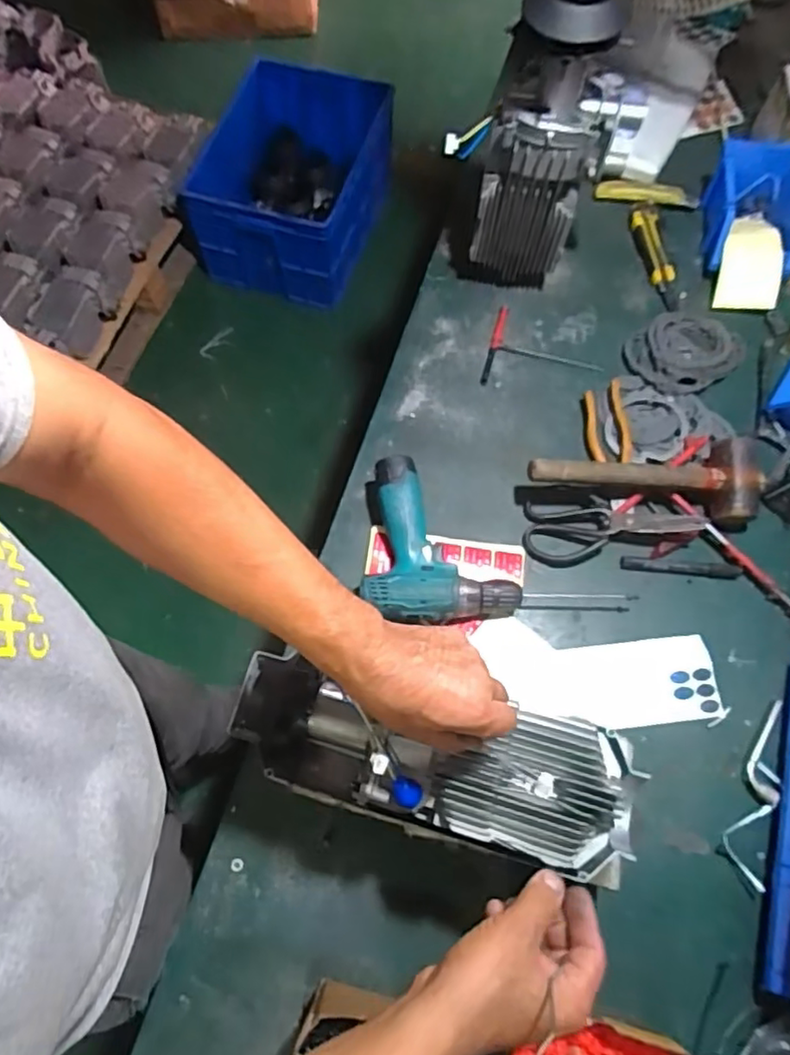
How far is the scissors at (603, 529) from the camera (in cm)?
74.7
